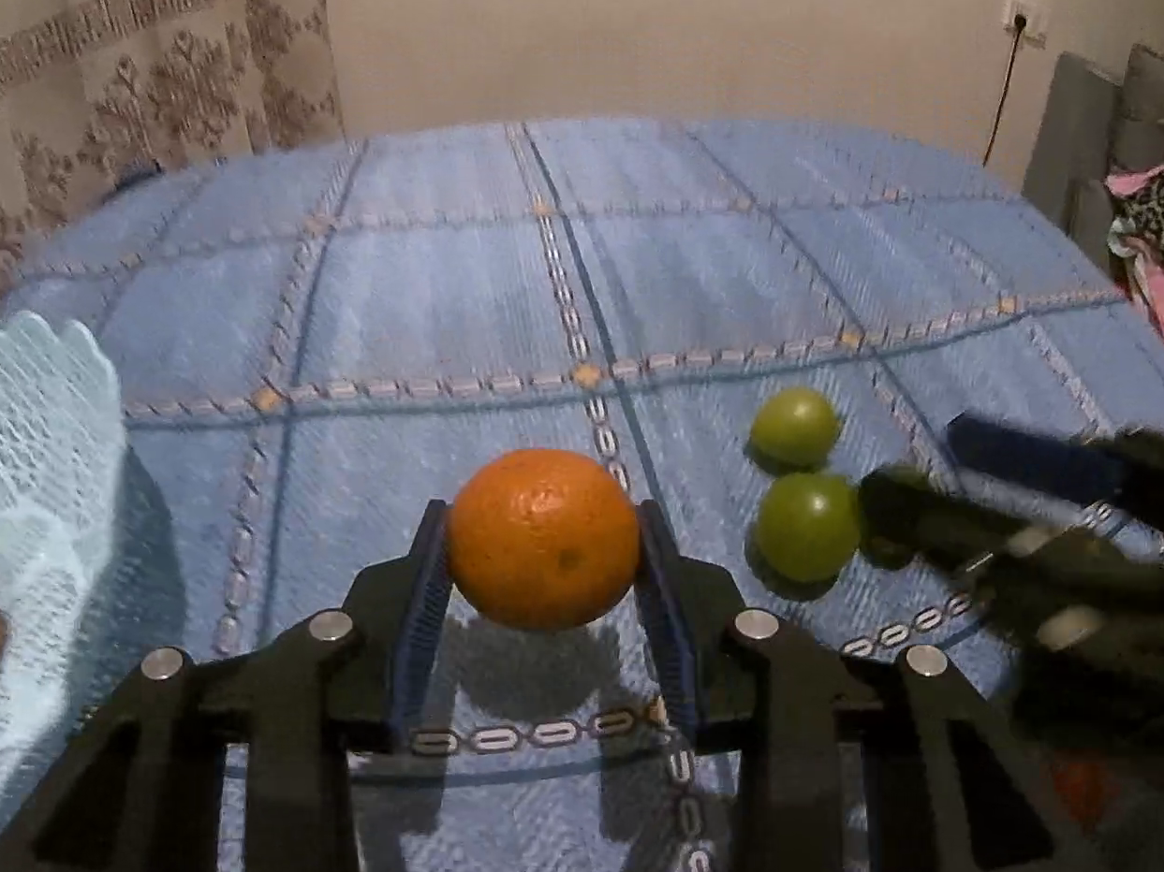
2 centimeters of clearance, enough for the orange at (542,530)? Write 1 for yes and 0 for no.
0
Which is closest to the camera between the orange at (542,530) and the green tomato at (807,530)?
the orange
